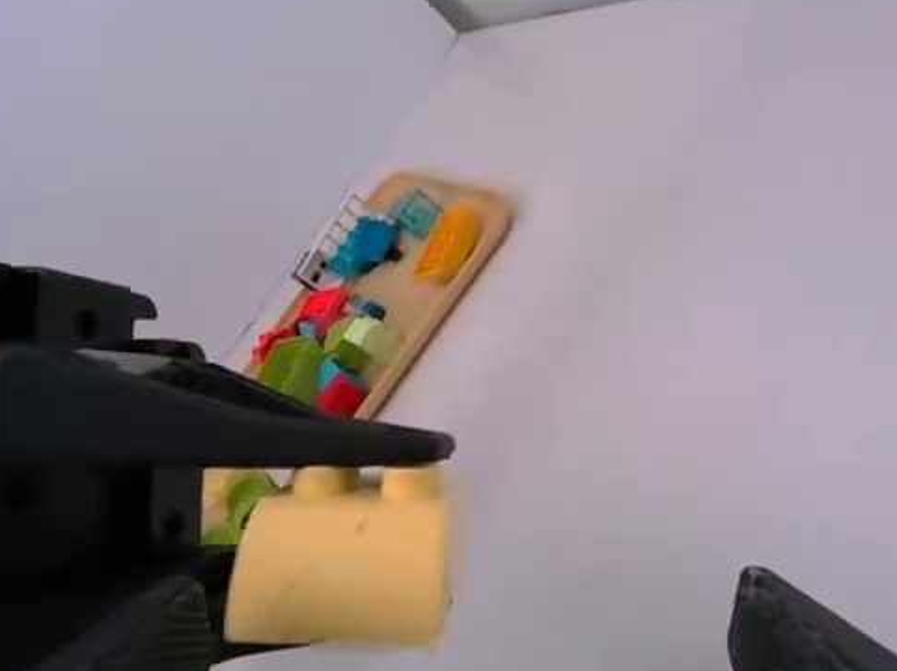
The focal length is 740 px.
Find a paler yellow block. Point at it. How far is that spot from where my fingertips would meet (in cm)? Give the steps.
Where the fingertips would meet: pixel (466, 612), depth: about 9.5 cm
Paler yellow block: pixel (336, 563), depth: about 11.0 cm
Forward = object depth - fingertip depth = 11.0 - 9.5 = 1.5 cm
Right of the fingertips: about -1.9 cm
Down from the fingertips: about -0.2 cm
Total distance = sqrt(forward^2 + right^2 + down^2) = sqrt(1.5^2 + (-1.9)^2 + (-0.2)^2) = 2.4 cm
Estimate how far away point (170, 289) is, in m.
0.78
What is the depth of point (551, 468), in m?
0.37
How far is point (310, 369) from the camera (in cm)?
56.0
